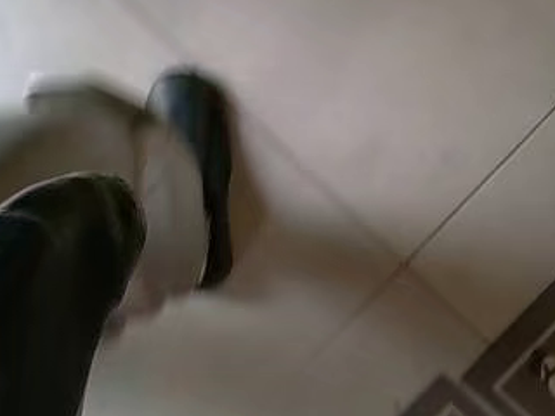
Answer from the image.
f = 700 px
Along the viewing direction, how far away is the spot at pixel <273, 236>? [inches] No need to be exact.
approximately 26 in
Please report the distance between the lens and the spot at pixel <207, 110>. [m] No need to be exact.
approximately 0.61 m
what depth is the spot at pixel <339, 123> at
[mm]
approximately 637 mm
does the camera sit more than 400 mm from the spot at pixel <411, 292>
yes
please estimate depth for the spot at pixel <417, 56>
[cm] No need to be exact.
approximately 62 cm
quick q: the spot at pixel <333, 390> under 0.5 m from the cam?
no
